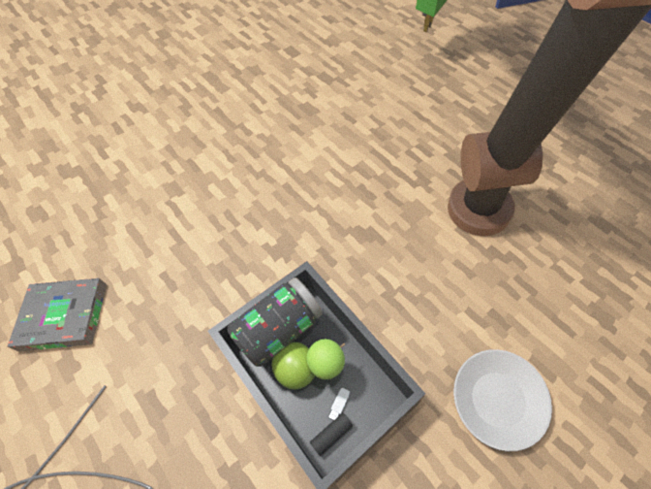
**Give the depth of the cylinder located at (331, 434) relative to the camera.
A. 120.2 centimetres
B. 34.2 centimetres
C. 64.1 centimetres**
C

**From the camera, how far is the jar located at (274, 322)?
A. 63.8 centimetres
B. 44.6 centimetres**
A

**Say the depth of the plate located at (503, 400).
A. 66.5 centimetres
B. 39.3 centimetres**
A

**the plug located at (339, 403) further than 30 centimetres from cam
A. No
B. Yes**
B

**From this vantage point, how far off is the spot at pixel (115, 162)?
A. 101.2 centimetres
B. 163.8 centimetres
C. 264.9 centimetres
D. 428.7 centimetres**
A

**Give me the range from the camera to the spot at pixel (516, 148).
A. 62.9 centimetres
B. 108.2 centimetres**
A

